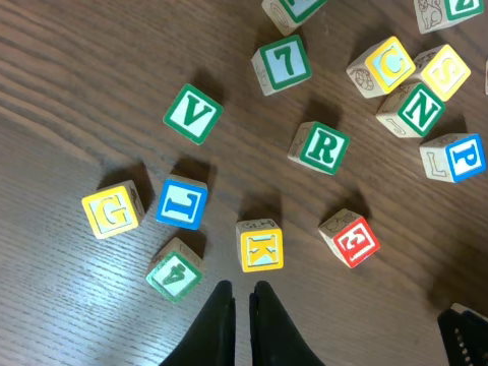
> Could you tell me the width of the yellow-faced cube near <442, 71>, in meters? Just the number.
0.039
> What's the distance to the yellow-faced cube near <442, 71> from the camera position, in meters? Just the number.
0.238
